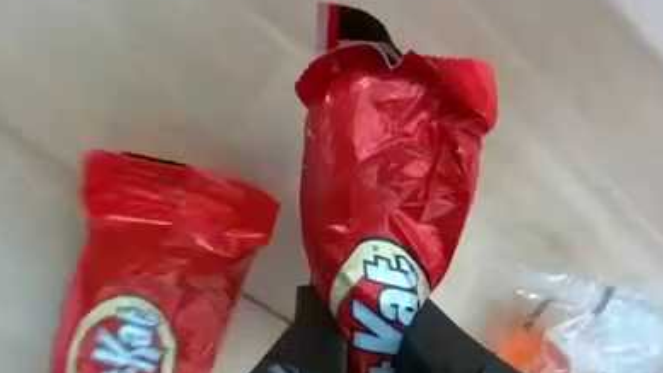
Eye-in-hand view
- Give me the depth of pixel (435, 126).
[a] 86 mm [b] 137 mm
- [a] 86 mm
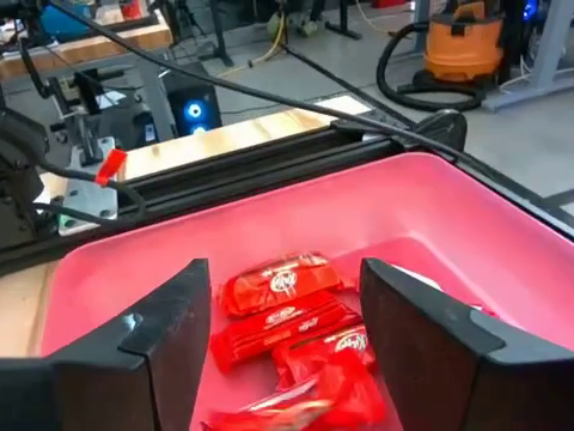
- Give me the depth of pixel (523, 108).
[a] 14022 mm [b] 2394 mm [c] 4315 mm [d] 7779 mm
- [b] 2394 mm
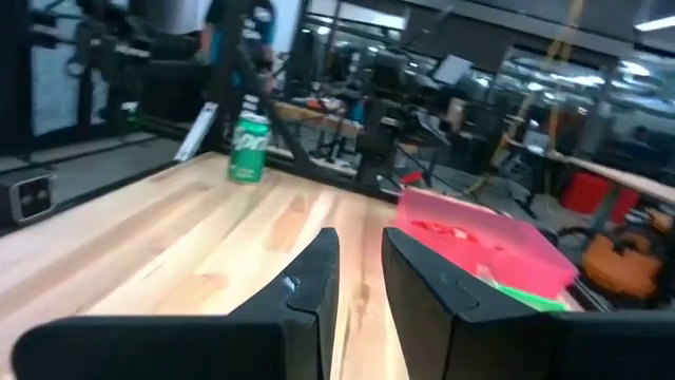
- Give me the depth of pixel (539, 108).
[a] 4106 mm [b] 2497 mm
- [a] 4106 mm
